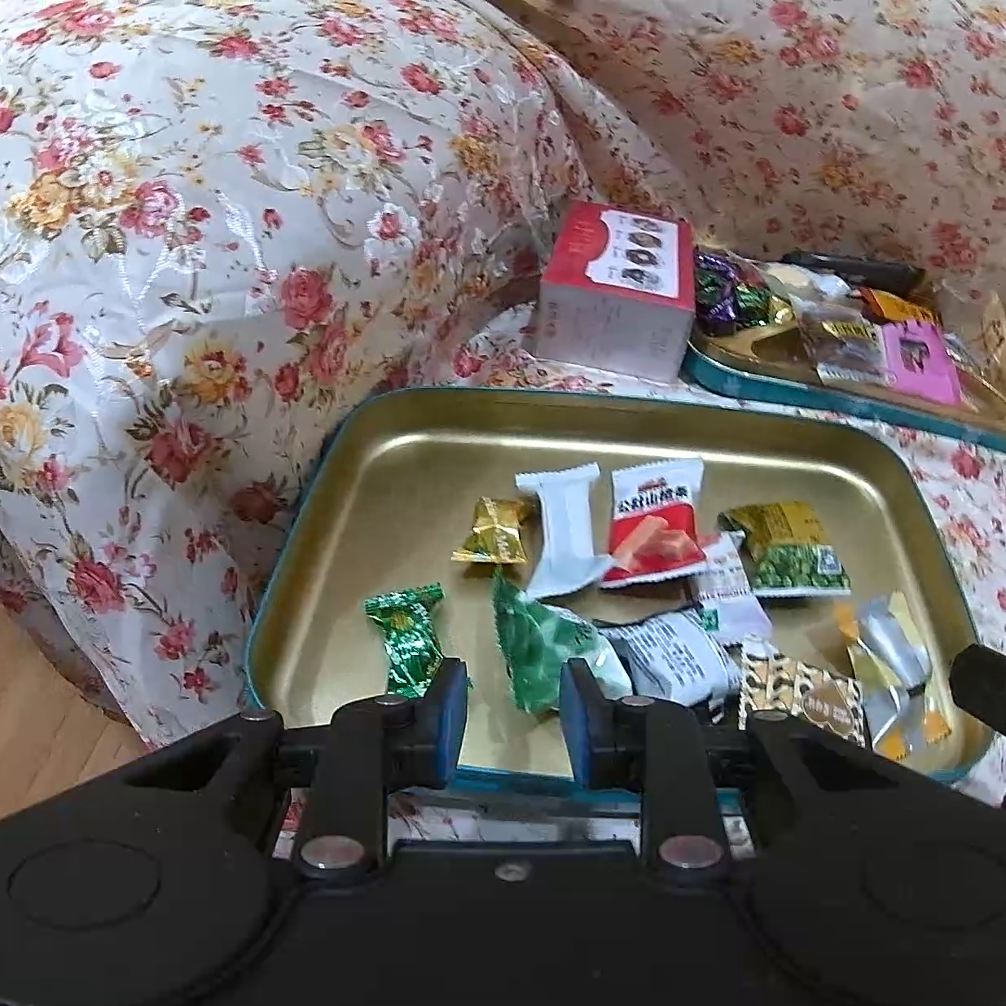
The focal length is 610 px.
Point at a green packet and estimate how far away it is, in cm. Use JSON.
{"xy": [538, 634], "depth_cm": 22.0}
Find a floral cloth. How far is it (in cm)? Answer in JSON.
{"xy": [152, 237], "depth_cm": 17.5}
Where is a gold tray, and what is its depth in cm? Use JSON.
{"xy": [406, 468], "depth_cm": 32.4}
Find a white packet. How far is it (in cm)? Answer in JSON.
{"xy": [569, 564], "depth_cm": 25.8}
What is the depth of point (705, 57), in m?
0.330
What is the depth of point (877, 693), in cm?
21.9
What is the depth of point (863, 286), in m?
0.431
